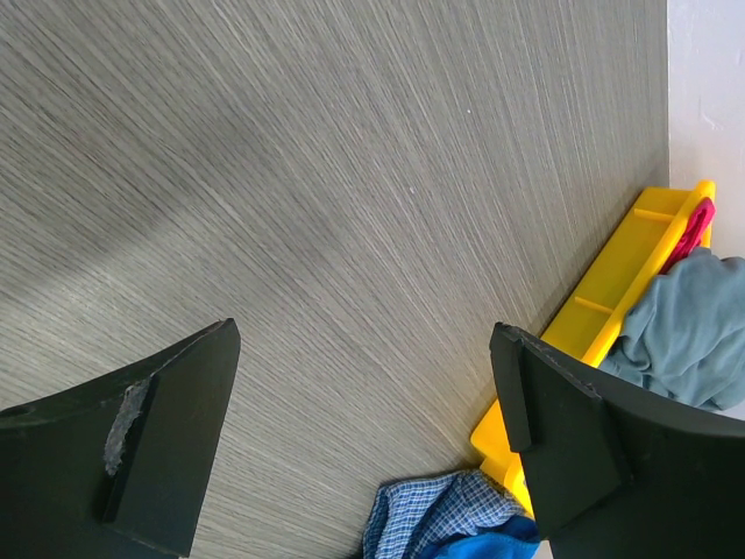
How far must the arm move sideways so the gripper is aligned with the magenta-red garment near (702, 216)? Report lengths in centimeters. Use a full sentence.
The left-right offset of the magenta-red garment near (702, 216) with respect to the end effector is 31.8 centimeters to the right.

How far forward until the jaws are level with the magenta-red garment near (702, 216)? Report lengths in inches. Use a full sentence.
Depth-wise, along the approach, the magenta-red garment near (702, 216) lies in front of the fingers by 9.6 inches.

